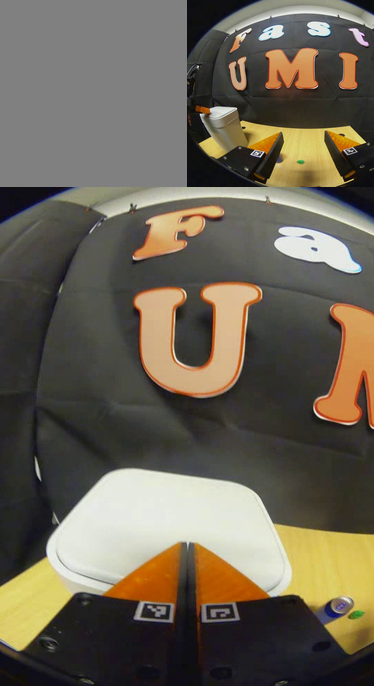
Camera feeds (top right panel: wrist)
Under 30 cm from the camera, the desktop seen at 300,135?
no
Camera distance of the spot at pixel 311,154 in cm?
31.0 cm or so.
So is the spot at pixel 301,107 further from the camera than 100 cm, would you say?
no
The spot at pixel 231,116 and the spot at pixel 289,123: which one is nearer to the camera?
The spot at pixel 231,116 is closer.
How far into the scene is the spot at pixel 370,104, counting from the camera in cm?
It's roughly 35.9 cm from the lens.
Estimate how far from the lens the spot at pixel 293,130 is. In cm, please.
58.5 cm or so.
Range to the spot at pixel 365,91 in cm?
Around 36.5 cm.
